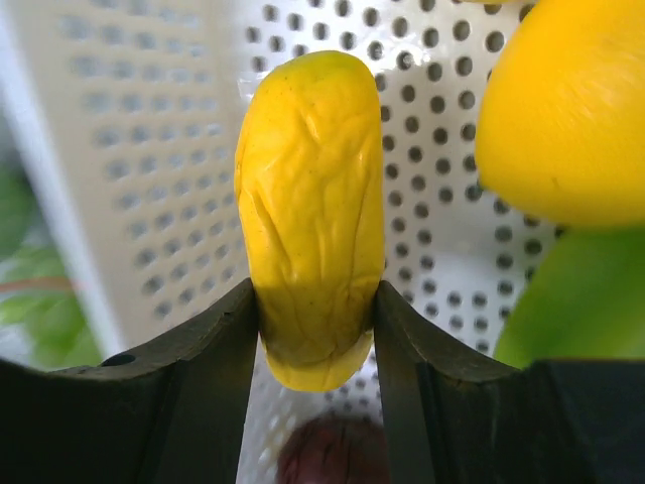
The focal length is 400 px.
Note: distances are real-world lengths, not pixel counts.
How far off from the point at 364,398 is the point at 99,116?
183 millimetres

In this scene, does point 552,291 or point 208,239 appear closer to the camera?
point 552,291

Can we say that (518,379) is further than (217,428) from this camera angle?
No

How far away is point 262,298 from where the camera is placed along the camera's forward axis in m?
0.130

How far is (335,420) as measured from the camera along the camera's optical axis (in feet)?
0.671

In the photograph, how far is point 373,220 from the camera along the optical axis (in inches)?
4.89

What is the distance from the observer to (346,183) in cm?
11.5

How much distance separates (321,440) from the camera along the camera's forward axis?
0.182m

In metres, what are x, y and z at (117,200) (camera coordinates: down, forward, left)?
(-0.014, 0.143, 0.078)

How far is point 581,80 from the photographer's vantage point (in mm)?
84

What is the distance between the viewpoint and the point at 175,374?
6.8cm

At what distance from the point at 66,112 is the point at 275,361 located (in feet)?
0.357

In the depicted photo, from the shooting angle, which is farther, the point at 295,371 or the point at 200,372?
the point at 295,371

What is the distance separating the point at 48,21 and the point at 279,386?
0.188 metres

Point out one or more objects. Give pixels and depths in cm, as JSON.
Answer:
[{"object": "oblong yellow toy", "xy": [307, 182], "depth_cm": 11.1}]

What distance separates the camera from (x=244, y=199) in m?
0.116

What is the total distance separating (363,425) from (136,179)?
160 mm

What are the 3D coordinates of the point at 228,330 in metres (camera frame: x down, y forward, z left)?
(0.023, 0.100, 0.026)
